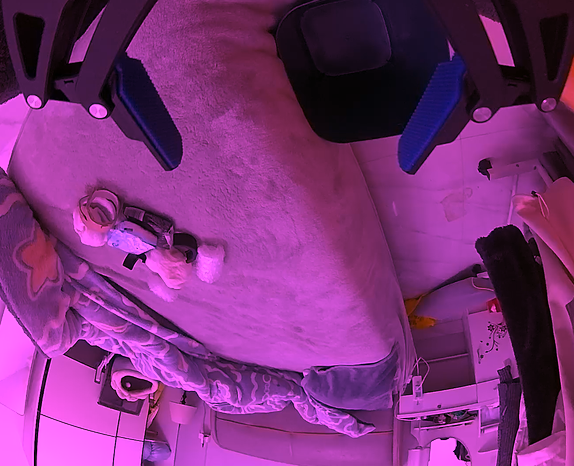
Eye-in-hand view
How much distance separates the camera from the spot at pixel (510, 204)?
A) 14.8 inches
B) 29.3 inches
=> B) 29.3 inches
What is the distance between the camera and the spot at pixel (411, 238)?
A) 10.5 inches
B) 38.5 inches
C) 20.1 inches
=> B) 38.5 inches
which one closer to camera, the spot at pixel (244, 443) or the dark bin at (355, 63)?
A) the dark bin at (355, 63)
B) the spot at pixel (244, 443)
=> A) the dark bin at (355, 63)
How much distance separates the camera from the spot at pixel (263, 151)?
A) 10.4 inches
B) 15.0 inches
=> A) 10.4 inches
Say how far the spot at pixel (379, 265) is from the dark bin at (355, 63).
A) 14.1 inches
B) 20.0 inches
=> B) 20.0 inches
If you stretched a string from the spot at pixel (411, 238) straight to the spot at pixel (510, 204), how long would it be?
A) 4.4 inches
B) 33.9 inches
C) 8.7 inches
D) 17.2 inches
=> D) 17.2 inches
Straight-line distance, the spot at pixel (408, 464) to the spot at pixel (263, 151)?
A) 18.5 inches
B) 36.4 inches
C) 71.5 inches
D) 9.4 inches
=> C) 71.5 inches
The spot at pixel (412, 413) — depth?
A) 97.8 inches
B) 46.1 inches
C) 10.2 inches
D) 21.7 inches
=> B) 46.1 inches
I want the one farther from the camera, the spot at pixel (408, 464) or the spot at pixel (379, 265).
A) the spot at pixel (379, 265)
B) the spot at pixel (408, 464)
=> B) the spot at pixel (408, 464)
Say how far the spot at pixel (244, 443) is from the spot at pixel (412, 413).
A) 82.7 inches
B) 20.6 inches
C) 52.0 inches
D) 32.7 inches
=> C) 52.0 inches
